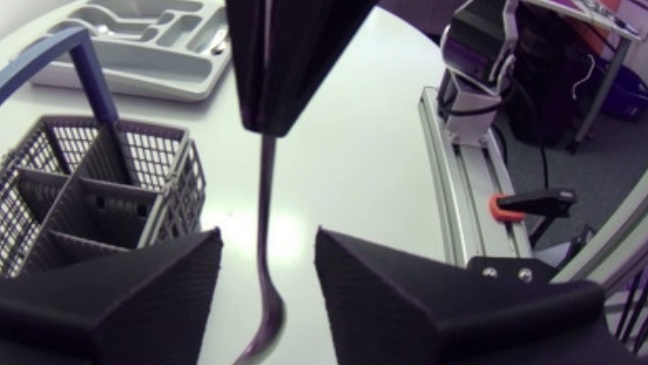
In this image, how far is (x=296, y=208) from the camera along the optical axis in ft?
1.259

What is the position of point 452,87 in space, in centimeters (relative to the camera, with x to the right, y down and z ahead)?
(16.0, -11.2, 43.2)

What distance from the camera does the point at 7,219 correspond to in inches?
8.76

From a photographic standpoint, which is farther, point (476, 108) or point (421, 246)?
point (476, 108)

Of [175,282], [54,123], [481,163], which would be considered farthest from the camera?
[481,163]

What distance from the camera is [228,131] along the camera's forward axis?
44.9cm

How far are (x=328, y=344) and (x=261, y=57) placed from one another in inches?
10.60

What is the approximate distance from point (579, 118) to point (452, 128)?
1814 mm

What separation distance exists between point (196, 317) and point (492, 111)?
0.420 m

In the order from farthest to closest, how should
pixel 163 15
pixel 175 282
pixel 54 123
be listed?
pixel 163 15
pixel 54 123
pixel 175 282

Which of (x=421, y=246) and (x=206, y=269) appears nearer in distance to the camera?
(x=206, y=269)

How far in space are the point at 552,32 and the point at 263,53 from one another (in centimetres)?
193.2

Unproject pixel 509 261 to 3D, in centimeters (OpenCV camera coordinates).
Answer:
(17.1, 7.4, 31.2)

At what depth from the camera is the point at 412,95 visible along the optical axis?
553 millimetres

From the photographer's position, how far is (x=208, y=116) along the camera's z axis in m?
0.463

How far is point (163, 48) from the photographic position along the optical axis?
0.488 meters

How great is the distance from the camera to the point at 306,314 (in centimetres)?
30.9

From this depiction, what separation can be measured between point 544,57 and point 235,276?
6.123 ft

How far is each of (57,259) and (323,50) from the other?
0.767ft

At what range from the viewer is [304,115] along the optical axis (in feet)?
1.600

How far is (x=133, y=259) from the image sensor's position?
0.215ft

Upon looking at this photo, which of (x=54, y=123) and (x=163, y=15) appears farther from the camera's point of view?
(x=163, y=15)

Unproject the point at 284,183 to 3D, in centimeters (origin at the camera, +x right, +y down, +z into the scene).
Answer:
(-4.2, 0.1, 40.4)
